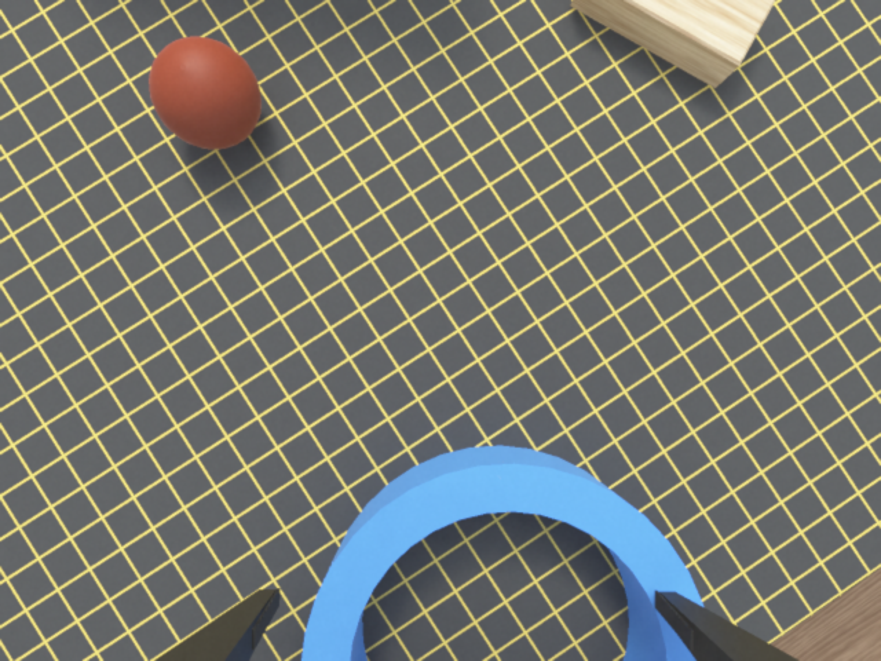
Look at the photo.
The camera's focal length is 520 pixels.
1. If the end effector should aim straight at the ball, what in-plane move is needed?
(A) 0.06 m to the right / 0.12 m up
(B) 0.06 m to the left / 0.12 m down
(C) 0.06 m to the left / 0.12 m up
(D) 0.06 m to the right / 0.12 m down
C
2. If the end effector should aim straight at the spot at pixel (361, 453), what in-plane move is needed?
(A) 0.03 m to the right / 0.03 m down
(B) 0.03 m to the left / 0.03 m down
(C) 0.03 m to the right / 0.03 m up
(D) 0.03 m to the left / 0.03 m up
D
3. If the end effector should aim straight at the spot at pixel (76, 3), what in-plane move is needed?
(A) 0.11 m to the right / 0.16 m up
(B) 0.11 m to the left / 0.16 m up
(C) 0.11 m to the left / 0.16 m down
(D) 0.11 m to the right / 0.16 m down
B
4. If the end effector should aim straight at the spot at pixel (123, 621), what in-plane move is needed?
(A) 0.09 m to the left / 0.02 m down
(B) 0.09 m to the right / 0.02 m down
A
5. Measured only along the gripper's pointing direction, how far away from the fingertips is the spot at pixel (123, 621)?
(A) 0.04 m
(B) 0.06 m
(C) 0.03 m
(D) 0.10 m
C
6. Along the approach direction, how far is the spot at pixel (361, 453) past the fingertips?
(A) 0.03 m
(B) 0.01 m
A
